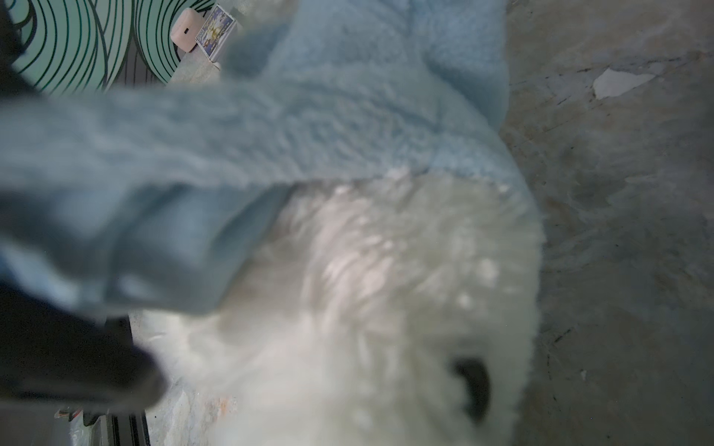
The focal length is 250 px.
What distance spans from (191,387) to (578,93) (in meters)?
0.334

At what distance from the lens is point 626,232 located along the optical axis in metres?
0.106

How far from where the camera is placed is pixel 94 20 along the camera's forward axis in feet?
1.256

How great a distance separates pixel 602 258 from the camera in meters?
0.108

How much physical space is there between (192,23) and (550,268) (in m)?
0.541

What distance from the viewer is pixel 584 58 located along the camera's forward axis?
131mm

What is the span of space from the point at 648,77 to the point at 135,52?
641 mm

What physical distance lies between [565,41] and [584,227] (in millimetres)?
98

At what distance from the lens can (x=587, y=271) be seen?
10.9cm

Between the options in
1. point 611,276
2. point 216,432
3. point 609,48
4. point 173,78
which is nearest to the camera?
point 611,276

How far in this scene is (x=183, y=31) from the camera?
1.279 ft

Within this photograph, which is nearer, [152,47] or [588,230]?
[588,230]

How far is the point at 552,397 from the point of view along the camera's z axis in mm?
105

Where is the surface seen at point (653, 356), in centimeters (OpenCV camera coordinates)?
(10.8, 4.9, 9.4)

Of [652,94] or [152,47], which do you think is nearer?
[652,94]

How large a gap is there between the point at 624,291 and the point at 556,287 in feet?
0.075

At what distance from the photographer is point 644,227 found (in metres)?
0.104

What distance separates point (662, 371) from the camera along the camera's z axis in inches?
3.63

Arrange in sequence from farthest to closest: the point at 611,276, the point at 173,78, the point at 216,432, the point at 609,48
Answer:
the point at 173,78, the point at 216,432, the point at 609,48, the point at 611,276

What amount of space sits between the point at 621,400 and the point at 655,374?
15 millimetres

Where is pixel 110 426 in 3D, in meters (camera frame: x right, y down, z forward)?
(-0.258, 0.194, 0.251)

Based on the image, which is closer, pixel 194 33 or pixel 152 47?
pixel 194 33

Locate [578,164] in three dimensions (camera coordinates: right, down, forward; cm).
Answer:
(10.1, -2.5, 12.1)
